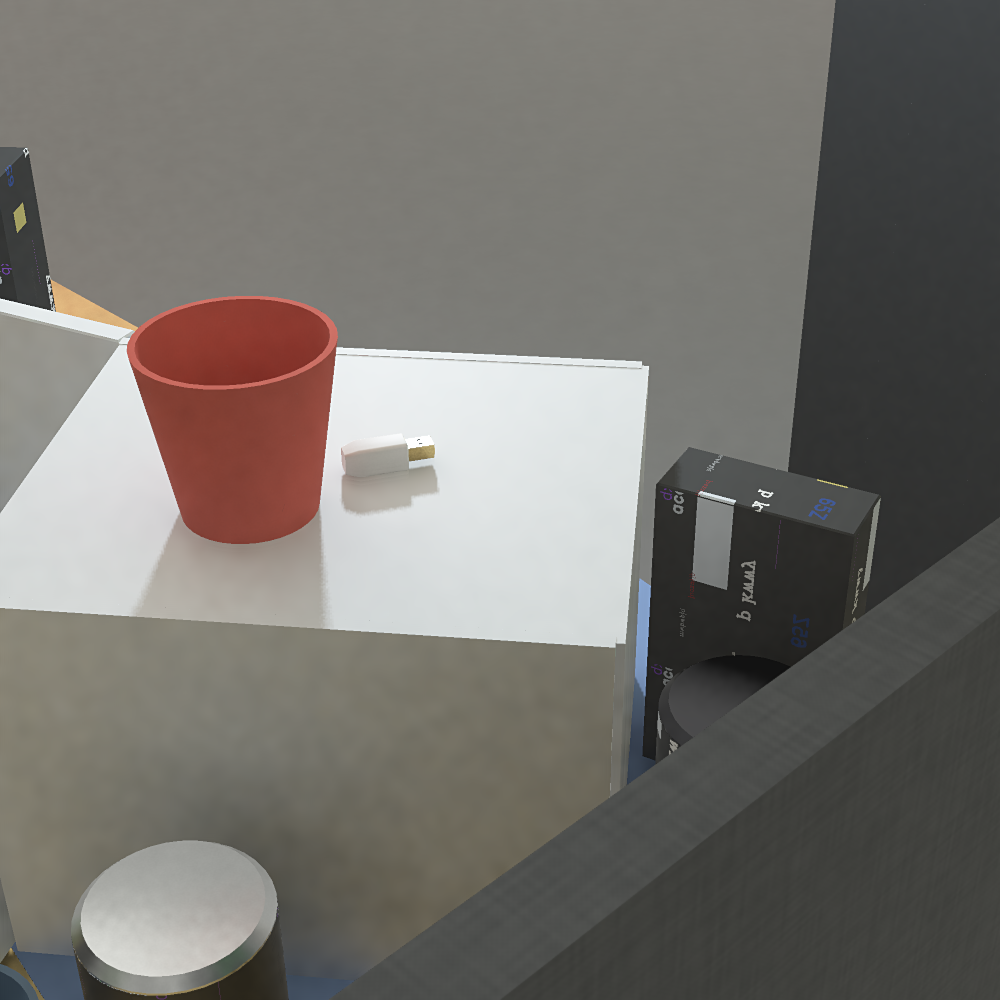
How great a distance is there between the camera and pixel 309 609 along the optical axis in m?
0.602

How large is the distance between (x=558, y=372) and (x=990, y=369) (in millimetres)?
1342

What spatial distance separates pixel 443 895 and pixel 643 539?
194.1cm

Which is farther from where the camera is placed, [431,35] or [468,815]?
[431,35]

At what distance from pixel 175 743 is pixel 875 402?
5.354 feet

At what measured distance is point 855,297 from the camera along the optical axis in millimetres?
2079

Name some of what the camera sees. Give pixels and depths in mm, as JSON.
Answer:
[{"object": "plug", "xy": [384, 454], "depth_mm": 678}]

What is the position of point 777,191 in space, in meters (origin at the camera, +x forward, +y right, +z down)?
(3.855, 0.667, -0.741)

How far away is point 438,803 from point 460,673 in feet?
0.218

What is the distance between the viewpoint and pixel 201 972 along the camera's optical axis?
55.5 cm

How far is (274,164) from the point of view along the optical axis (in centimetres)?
404.0

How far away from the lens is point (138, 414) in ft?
2.399

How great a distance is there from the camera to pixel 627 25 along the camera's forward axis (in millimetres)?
5065

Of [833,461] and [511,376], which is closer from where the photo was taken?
[511,376]

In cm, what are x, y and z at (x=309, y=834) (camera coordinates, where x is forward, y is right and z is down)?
(64.8, -7.7, 13.5)

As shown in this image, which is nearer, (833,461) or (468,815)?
(468,815)

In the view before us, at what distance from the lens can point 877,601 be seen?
2.253m

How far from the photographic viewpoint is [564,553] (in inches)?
24.89
